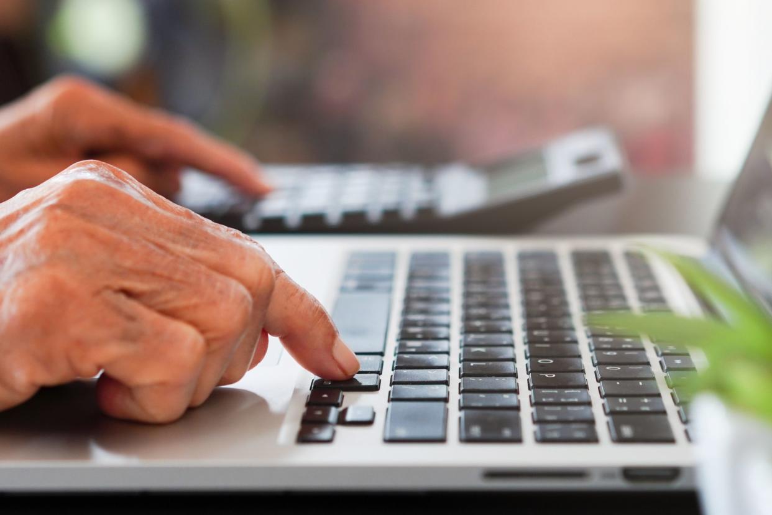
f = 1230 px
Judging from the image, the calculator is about 0.168 meters long.
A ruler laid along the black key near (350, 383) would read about 0.018 meters.
